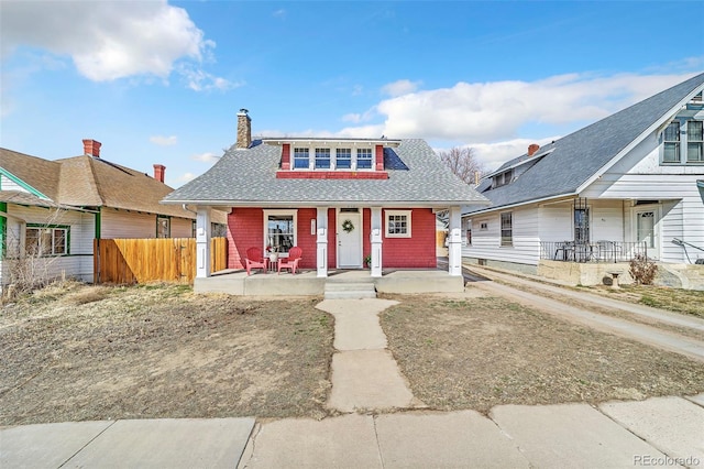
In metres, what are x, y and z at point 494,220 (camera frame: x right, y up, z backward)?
(7.95, 0.77, -17.59)

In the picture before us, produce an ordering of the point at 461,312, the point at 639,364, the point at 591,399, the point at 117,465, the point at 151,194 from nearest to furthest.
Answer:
1. the point at 117,465
2. the point at 591,399
3. the point at 639,364
4. the point at 461,312
5. the point at 151,194

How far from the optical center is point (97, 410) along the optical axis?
3.57m

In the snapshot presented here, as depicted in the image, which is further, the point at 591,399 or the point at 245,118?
the point at 245,118

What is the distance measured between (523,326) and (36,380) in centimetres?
837

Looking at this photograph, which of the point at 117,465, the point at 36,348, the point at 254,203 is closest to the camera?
the point at 117,465

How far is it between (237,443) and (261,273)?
361 inches

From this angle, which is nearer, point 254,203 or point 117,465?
point 117,465

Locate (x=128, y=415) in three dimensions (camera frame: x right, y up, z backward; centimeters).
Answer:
(-245, -198, -345)

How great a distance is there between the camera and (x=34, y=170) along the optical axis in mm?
13938

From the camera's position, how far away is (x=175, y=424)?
3.28 meters

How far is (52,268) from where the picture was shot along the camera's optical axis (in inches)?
460

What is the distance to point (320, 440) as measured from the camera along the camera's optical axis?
9.91 feet

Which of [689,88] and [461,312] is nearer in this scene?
[461,312]

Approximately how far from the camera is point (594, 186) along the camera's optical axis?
40.2 ft

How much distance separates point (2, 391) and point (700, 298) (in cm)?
1602

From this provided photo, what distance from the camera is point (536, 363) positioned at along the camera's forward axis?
15.5 feet

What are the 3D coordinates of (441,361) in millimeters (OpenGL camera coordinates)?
(1378, -1953, -4848)

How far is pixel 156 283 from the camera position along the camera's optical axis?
12484 millimetres

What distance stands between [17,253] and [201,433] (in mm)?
12494

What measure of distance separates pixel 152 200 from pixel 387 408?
18631 millimetres

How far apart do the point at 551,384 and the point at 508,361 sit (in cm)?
77

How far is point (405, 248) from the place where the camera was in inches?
512
